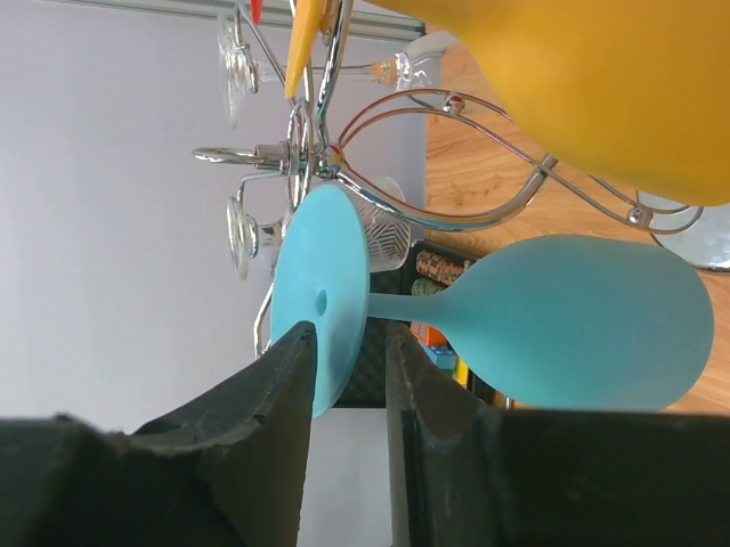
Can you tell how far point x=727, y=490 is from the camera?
0.030 m.
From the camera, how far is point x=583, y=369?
0.175 m.
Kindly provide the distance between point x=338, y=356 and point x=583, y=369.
0.092 m.
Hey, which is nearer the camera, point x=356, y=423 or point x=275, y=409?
Point x=275, y=409.
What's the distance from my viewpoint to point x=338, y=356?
0.145 m.
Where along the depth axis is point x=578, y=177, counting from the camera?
0.494 m.
